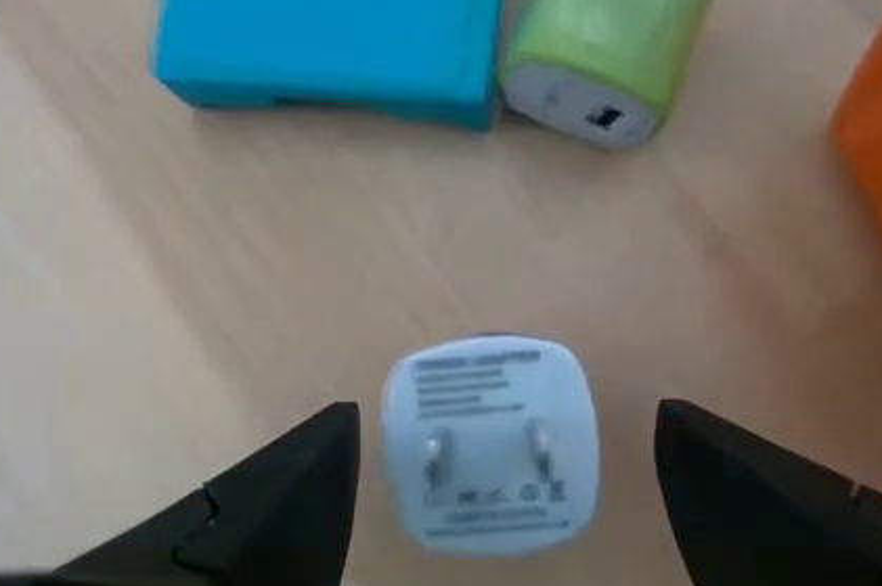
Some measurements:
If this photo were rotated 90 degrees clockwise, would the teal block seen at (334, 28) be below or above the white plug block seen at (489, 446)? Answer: above
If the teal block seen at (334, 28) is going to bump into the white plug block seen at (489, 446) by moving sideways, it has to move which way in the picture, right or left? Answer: right
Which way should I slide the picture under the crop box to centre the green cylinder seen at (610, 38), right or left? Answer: left
